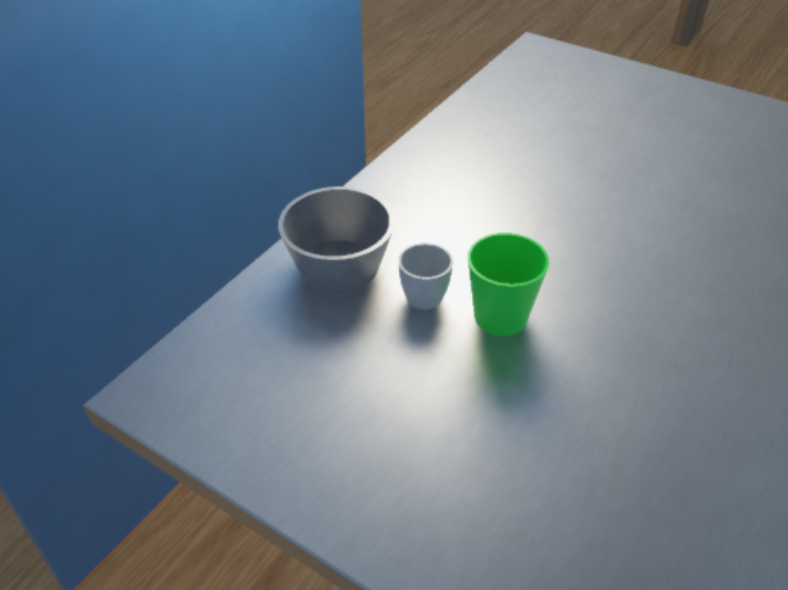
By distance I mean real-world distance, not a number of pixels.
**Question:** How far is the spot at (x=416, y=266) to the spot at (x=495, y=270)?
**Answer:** 82 mm.

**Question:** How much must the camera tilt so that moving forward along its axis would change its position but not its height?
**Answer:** 44 degrees.

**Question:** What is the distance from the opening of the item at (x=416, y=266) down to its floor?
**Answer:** 47 mm.

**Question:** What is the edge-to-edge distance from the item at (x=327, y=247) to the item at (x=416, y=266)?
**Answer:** 18 mm.

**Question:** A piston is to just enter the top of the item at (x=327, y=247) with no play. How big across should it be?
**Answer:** 110 mm.

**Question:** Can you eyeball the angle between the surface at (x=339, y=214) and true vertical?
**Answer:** 16 degrees.

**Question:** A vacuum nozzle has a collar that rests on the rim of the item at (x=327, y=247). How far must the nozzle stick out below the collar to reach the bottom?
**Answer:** 58 mm.

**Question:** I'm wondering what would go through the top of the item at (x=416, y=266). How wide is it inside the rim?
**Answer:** 49 mm.

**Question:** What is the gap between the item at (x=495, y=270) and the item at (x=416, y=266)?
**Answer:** 19 mm.

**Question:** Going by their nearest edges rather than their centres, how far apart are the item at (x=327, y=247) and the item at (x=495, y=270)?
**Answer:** 87 mm.

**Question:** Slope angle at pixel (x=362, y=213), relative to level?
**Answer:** 74 degrees.

